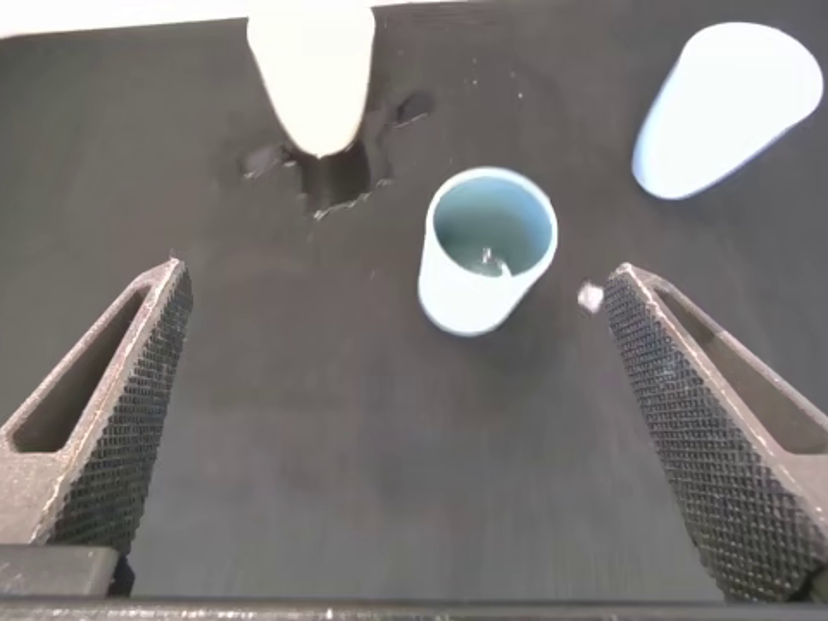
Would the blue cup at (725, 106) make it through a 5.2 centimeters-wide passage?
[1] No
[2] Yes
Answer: 1
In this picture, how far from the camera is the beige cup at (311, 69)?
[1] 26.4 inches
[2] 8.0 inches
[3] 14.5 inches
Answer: 3
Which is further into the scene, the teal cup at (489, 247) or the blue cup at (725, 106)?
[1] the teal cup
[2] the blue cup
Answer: 1
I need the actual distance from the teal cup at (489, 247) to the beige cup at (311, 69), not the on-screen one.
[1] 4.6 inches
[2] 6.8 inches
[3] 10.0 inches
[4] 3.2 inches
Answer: 2
